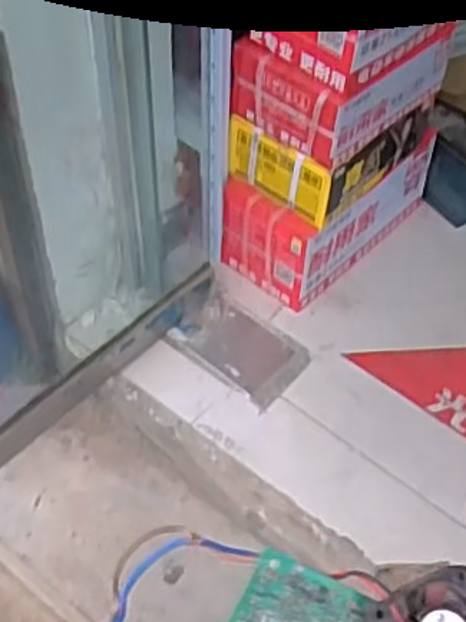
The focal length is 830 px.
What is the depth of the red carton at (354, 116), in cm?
130.8
